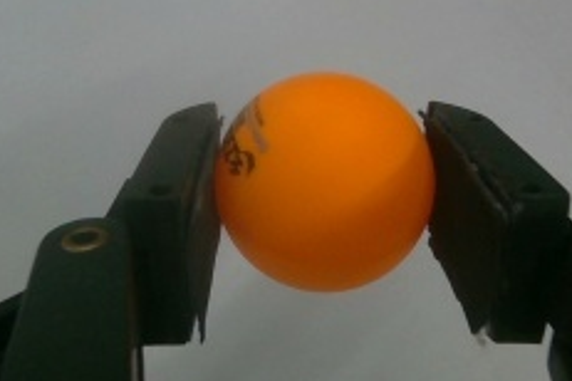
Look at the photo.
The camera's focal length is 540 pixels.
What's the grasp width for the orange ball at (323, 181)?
33 mm
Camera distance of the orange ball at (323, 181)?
Looks like 72 mm.
